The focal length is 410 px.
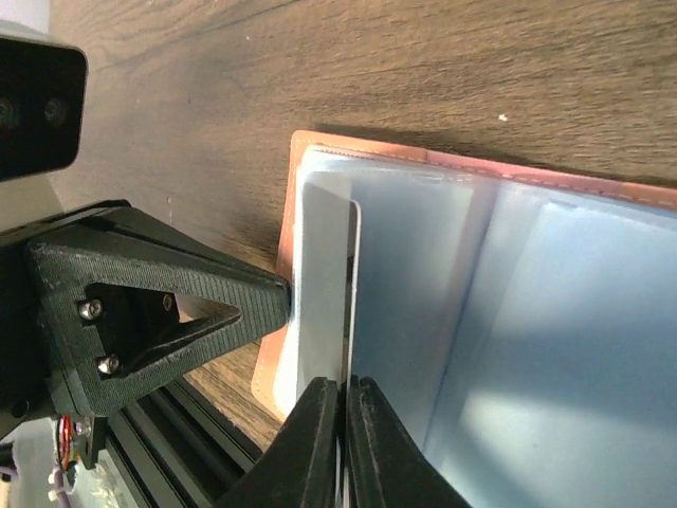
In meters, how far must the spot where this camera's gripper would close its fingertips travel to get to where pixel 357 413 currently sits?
0.02

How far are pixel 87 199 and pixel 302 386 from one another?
32.7 cm

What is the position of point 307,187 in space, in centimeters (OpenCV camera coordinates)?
(-1.0, -2.2, 13.7)

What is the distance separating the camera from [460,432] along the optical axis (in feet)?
0.35

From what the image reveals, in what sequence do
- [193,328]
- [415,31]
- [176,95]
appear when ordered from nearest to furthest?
[415,31] < [193,328] < [176,95]

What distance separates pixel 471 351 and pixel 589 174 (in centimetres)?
4.9

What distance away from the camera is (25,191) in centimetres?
14.7

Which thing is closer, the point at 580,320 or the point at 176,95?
the point at 580,320

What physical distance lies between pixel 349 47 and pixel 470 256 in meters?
0.08

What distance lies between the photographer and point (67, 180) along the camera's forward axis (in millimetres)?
423

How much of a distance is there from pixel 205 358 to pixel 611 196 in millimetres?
129

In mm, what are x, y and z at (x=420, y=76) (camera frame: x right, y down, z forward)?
(24, -50, 117)

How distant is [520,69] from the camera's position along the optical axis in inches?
3.80

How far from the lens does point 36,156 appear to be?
0.439 ft

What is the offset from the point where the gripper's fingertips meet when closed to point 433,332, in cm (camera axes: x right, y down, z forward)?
(2.5, -1.3, 1.6)

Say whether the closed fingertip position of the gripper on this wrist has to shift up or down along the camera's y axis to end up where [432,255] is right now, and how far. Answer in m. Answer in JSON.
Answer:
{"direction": "up", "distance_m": 0.034}

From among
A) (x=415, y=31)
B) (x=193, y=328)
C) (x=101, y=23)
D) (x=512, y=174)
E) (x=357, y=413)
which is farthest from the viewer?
(x=101, y=23)

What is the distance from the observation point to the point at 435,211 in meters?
0.11

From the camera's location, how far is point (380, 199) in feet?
0.39

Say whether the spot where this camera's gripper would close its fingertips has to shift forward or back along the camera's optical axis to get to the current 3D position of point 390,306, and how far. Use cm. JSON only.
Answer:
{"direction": "forward", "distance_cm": 2.4}

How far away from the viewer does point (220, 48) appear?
200 mm

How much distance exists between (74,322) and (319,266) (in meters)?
0.08

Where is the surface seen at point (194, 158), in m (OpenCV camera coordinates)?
(-0.075, -0.050, 0.217)

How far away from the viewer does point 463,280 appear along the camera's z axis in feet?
0.34

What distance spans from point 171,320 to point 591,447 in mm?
153

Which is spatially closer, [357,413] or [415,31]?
[357,413]

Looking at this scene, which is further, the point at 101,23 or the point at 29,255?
the point at 101,23
